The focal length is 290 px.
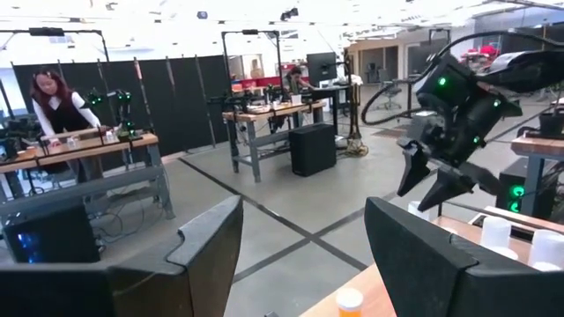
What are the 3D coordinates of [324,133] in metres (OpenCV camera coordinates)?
(0.524, -0.352, 3.666)

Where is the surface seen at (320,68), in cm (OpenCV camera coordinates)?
(56.4, -143.1, 440.2)

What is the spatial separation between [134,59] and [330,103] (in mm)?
3152

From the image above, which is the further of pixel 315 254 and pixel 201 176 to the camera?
pixel 201 176

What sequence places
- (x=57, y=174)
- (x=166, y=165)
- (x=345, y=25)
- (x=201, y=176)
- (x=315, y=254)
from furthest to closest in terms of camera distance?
(x=345, y=25)
(x=166, y=165)
(x=201, y=176)
(x=57, y=174)
(x=315, y=254)

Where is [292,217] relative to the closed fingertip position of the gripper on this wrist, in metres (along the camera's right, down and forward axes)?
(0.068, 0.519, 2.585)

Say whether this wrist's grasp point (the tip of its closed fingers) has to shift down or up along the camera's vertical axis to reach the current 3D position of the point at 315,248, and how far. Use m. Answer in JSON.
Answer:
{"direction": "down", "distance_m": 0.661}

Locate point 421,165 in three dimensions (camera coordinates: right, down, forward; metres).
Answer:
(0.205, 0.008, 0.423)

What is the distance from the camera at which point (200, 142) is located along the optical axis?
5145 mm

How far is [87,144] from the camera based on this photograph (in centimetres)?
243.3

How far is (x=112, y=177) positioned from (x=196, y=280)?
9.571 ft

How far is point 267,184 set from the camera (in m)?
3.543

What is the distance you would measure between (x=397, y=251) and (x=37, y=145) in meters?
3.178

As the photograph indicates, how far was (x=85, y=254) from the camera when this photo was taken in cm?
228.8

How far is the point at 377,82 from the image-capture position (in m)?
5.042

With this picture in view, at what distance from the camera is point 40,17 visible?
382.8 centimetres

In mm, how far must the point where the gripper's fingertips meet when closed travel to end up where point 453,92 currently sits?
370

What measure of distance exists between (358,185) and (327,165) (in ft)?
2.133

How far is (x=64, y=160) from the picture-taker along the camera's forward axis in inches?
89.41

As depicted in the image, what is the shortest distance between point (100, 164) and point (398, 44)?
4.774 metres

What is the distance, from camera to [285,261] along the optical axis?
2.086 m

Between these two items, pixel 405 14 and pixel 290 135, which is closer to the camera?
pixel 290 135

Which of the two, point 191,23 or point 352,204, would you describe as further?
point 191,23

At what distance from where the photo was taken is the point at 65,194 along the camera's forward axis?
230.5 cm

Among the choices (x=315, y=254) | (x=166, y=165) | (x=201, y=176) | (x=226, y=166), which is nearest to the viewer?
(x=315, y=254)

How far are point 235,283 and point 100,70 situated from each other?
380.9 cm

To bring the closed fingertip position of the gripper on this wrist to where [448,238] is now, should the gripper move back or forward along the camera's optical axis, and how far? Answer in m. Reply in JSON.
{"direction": "back", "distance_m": 0.037}
